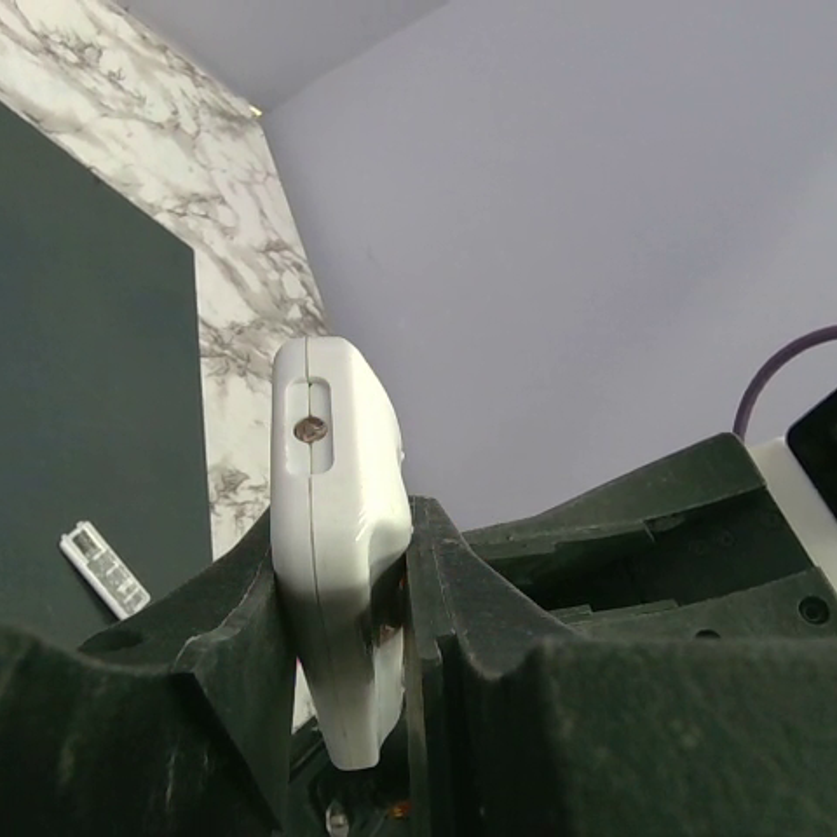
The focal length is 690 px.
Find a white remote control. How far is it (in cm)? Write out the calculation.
Position in the image: (335, 436)
Edge pixels: (272, 554), (403, 554)
Apparent size = 403 - 272 = 131 px
Physical size ≈ 2.0 cm
Distance from the camera = focal length · physical size / apparent size = 690 · 2.0 / 131 = 10.5 cm
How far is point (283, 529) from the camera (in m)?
0.098
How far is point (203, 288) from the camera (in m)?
0.644
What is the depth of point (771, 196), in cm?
73.7
